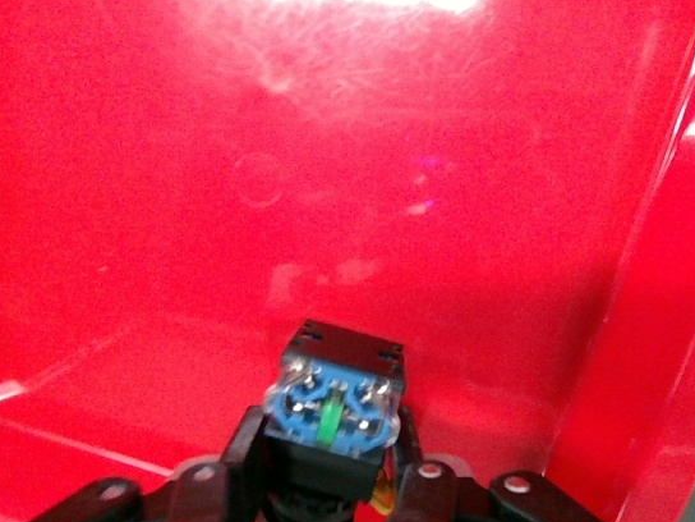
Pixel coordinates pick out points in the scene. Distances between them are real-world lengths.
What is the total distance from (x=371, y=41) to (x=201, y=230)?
0.08 meters

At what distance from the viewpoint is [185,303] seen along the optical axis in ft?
0.54

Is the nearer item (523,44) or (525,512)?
(525,512)

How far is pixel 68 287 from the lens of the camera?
17.1 centimetres

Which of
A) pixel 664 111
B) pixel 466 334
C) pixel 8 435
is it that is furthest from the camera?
pixel 8 435

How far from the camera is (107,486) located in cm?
11.0

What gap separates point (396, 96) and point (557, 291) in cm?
7.2

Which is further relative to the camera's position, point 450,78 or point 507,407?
point 507,407

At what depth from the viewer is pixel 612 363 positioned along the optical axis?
138 millimetres

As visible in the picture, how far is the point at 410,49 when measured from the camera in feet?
0.44

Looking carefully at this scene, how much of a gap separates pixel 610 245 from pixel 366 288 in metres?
0.07

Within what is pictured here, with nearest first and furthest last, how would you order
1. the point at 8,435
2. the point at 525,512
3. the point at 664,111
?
the point at 525,512 < the point at 664,111 < the point at 8,435

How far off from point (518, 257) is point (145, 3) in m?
0.13

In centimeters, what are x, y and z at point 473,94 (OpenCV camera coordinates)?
(3.4, -4.5, 13.3)

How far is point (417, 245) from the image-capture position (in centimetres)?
14.6

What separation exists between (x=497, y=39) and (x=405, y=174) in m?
0.04

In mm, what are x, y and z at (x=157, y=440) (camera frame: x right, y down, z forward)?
(-69, 66, 181)

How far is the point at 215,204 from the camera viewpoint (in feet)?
0.51

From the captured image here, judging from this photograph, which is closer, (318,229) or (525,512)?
(525,512)

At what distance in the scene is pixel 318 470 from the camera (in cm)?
13.0

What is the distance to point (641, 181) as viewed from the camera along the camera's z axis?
13.1cm

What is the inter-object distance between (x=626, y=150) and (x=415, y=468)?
99 millimetres

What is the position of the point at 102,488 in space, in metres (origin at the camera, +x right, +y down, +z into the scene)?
(-0.054, 0.050, 0.110)
